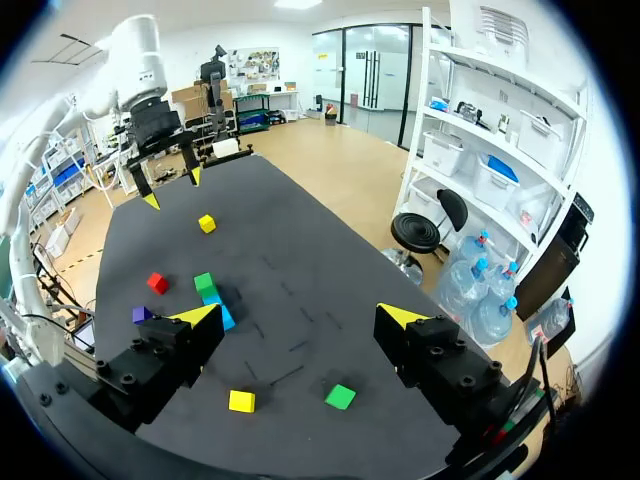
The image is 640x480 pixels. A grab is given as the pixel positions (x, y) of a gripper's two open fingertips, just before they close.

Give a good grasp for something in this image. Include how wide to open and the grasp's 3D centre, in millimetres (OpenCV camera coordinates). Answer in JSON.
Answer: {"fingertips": [[323, 389], [355, 404]], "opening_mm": 54, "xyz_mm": [48, 238, 234]}

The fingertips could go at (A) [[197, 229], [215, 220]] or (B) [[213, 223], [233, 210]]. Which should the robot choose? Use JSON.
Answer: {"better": "A", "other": "finger_hits_object"}

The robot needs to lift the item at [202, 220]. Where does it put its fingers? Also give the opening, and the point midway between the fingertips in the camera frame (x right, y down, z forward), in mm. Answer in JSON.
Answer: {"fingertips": [[195, 233], [216, 218]], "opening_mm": 70, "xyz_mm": [-258, -19, 503]}

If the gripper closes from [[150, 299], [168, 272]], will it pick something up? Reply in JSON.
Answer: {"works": true}

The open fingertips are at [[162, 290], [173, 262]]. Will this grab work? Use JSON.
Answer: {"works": false, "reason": "finger_hits_object"}

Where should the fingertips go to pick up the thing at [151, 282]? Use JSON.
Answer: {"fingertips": [[150, 297], [168, 274]]}

